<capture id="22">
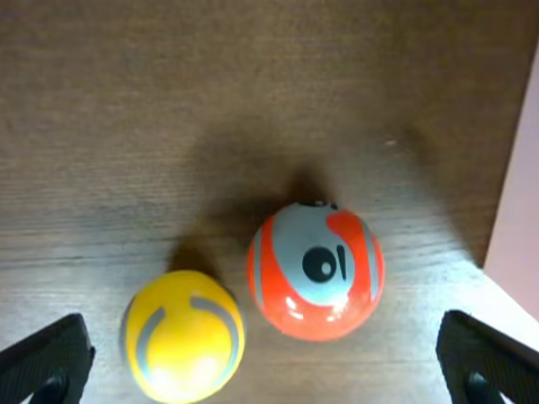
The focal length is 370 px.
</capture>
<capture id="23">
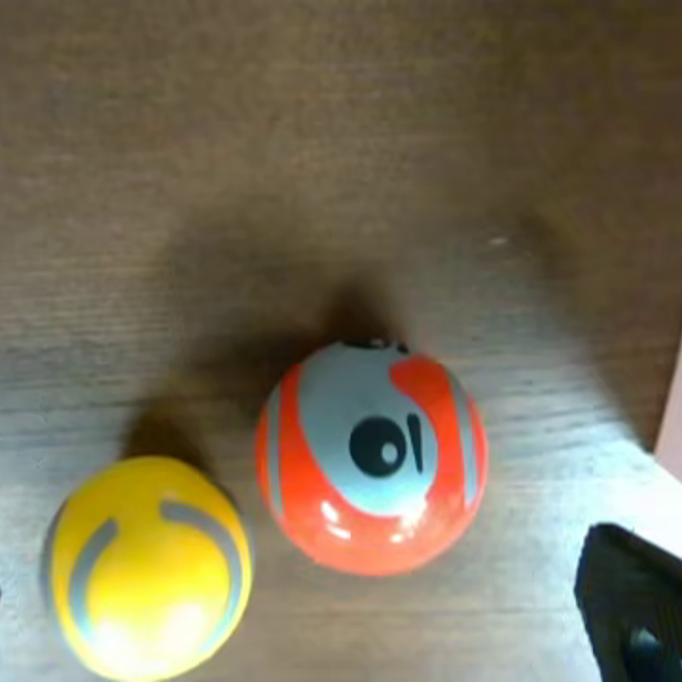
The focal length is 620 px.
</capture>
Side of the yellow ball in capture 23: left.
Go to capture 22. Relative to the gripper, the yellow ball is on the left.
